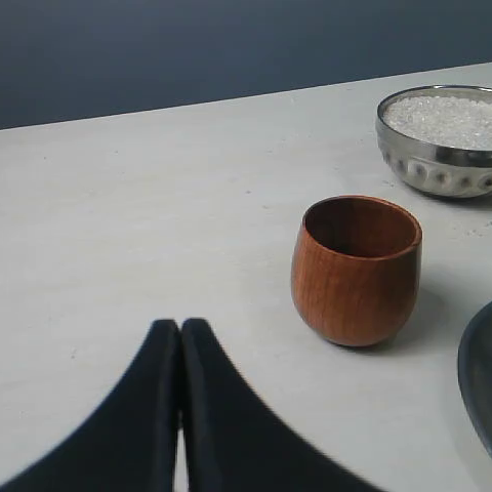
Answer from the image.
How much left-right adjustment before the fingers are lined up with the cup @ (356, 263) (millimetres)? Just the number. Use signs: + is right.
98
Determine if the bowl @ (438, 169) is positioned left of the end effector. Answer yes or no.
No
How far does the arm still need to advance before the fingertips are even with the cup @ (356, 263) (millimetres)? Just the number.
150
What is the forward (approach-axis) distance from the jaw tips to the bowl @ (438, 169) (millimetres)? Just the number.
296
